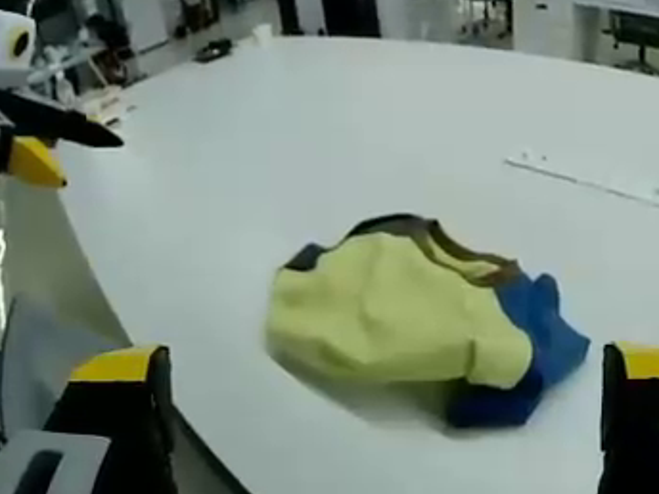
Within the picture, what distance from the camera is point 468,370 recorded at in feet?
0.969

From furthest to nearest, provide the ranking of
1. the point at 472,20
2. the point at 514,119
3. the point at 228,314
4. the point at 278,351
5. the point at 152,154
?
the point at 472,20 → the point at 152,154 → the point at 514,119 → the point at 228,314 → the point at 278,351

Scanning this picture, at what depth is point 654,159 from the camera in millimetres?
503

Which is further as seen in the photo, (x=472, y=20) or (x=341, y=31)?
(x=472, y=20)

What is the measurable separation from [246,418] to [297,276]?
173mm

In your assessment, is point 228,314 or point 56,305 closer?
point 228,314

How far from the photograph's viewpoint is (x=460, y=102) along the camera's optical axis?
79.7 cm

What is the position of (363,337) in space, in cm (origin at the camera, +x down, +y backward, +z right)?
(8.3, -36.2, 2.9)

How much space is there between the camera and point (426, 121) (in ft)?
2.475

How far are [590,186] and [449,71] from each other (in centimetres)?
59.1

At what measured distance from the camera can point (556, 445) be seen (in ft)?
0.892

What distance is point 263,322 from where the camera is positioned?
456 mm

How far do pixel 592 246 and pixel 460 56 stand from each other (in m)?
0.834

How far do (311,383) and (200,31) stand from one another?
270.77 inches

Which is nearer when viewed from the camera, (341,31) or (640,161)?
(640,161)

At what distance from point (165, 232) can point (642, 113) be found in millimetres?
936

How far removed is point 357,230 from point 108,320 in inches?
14.32

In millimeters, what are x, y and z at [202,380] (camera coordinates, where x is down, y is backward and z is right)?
(146, -407, -138)

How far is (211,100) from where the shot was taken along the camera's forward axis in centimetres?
112.8

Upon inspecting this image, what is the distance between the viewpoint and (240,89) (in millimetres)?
1168

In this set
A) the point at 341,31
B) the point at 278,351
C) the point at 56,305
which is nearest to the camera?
the point at 278,351

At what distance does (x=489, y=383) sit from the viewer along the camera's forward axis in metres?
0.287

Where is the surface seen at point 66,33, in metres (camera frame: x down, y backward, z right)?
(-2.951, -4.629, -4.205)
